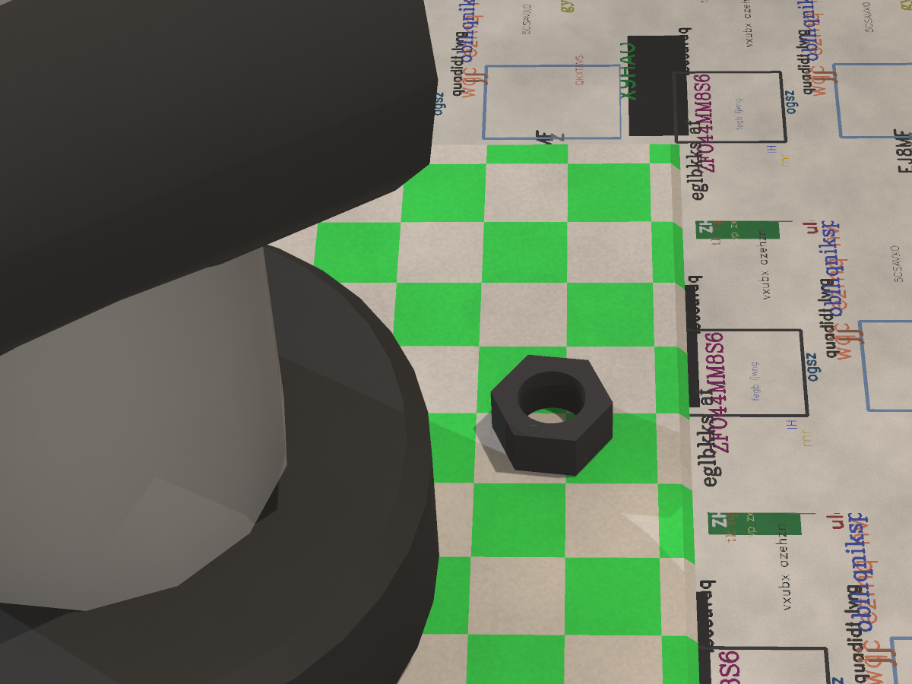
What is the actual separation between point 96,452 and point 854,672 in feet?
2.83

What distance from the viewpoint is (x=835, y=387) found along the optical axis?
4.235 ft

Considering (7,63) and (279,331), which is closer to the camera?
(7,63)

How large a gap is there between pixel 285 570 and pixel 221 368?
41 mm

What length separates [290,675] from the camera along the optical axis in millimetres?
377

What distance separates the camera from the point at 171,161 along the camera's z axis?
31.1 cm

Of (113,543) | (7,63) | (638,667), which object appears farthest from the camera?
(638,667)

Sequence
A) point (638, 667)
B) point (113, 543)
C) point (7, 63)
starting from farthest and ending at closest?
1. point (638, 667)
2. point (113, 543)
3. point (7, 63)

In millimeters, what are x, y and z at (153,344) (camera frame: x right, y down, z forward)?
(-43, 0, 347)

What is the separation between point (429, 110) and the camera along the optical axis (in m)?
0.33

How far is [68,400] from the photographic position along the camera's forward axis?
0.35 meters

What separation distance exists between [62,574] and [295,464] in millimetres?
45

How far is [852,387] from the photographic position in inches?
50.82

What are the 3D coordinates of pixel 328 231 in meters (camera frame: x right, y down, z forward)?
(-0.025, -0.022, 0.485)

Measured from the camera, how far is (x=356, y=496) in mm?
395

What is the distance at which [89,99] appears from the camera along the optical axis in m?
0.30

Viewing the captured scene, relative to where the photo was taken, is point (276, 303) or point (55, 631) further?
point (276, 303)

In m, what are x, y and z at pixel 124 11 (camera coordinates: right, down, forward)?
(-0.041, -0.041, 0.300)

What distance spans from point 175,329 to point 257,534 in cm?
5.4

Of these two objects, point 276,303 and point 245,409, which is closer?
point 245,409

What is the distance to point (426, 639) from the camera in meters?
0.42

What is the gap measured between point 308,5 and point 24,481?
92 millimetres
